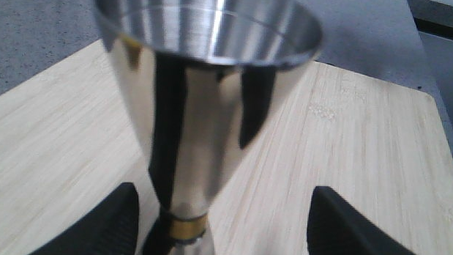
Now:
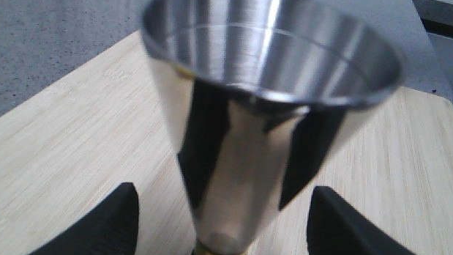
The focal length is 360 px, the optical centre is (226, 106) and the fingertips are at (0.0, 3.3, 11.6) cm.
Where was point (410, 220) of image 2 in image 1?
[382, 207]
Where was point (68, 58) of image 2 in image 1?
[61, 48]
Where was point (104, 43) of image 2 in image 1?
[96, 35]
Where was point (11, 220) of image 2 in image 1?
out of view
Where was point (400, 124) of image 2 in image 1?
[380, 116]
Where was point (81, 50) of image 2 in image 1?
[74, 40]
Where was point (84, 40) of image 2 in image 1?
[77, 31]
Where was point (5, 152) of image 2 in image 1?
out of view
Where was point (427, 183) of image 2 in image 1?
[401, 172]
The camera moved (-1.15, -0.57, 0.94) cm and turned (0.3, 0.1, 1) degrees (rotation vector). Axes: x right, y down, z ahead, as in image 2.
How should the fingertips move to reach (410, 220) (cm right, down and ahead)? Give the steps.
Same point in image 1: (382, 207)
Lens distortion: small
With the camera's turn undone = (382, 207) rotated by (-0.3, -0.1, -1) degrees = (383, 206)
Disparity in x = 383 - 410 = -27 px
Pixels from centre = 383 - 226 = 157 px
Depth = (focal length * move right - pixels from centre * move ahead) / disparity = (360 * (-1.15) - 157 * 0.94) / (-27) = (-414 - 147.58) / (-27) = -561.58 / (-27) = 20.8 cm
Right of the camera ≈ 10.5 cm
Down from the camera ≈ 6.5 cm
Offset = (right, down, depth) - fingertips = (10.5, 6.5, 20.8) - (0.0, 3.3, 11.6) = (10.5, 3.2, 9.2) cm
Between the fingers? no
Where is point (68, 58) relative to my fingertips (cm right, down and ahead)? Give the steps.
Same point in image 1: (61, 48)
Lens distortion: small
With the camera's turn undone = (61, 48) rotated by (-0.3, -0.1, -1) degrees = (59, 53)
Disparity in x = 59 - 68 = -9 px, too small to triangulate
Estimated depth ≈ 29.7 cm
Right of the camera = (x - centre x) * depth / focal length = (68 - 226) * 29.7 / 360 = -13.0 cm
Down from the camera = (y - centre y) * depth / focal length = (58 - 106) * 29.7 / 360 = -4.0 cm
Offset = (right, down, depth) - fingertips = (-13.0, -4.0, 29.7) - (0.0, 3.3, 11.6) = (-13.0, -7.3, 18.1) cm
Between the fingers? no
